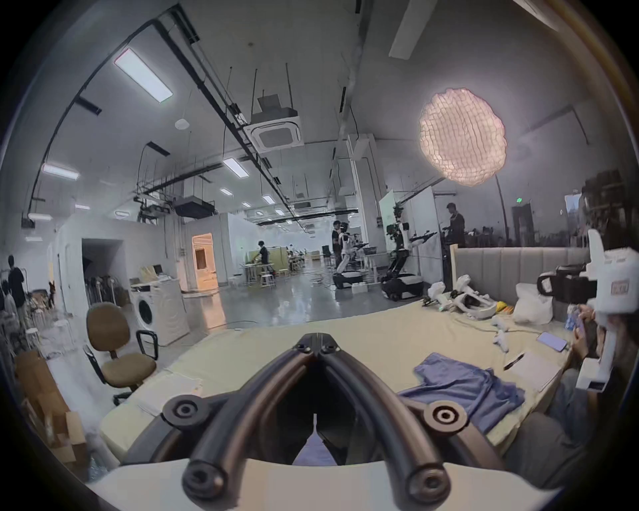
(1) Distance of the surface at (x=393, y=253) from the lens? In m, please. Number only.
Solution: 3.0
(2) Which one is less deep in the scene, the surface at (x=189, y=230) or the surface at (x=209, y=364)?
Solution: surface at (x=209, y=364)
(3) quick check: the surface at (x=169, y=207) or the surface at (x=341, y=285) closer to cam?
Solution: surface at (x=341, y=285)
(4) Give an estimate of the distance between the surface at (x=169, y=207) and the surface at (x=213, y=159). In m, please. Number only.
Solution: 2.6
